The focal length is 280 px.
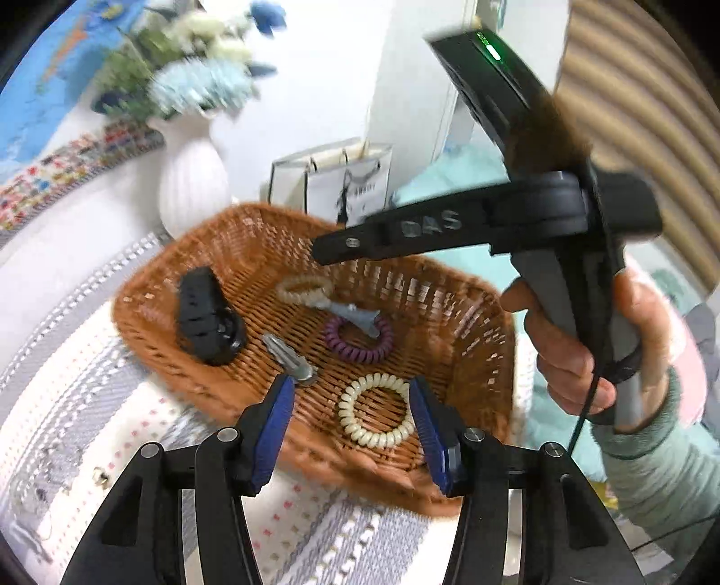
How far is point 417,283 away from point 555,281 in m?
0.152

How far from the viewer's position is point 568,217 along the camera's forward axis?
59mm

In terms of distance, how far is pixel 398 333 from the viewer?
0.769 ft

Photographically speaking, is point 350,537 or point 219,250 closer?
point 350,537

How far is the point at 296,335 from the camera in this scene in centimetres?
21.3

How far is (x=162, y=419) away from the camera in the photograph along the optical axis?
164 millimetres

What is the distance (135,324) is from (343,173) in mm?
440

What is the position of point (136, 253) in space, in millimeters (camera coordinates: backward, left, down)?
(-267, 275, -69)

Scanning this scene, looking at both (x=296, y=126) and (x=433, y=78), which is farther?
(x=433, y=78)

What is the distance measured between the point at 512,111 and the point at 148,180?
38.8cm

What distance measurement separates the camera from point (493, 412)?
146 millimetres

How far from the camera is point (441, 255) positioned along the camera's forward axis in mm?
319

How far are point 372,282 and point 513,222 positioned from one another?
0.184 meters

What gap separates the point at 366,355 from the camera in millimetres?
199

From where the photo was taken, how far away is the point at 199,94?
0.158m

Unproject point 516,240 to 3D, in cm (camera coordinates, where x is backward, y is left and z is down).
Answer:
(-7.0, -4.8, -2.0)

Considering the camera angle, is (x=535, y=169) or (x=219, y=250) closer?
(x=535, y=169)

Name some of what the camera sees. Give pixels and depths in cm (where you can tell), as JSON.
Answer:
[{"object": "white vase", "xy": [194, 189], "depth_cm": 23.7}, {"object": "striped cloth", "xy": [68, 464]}]
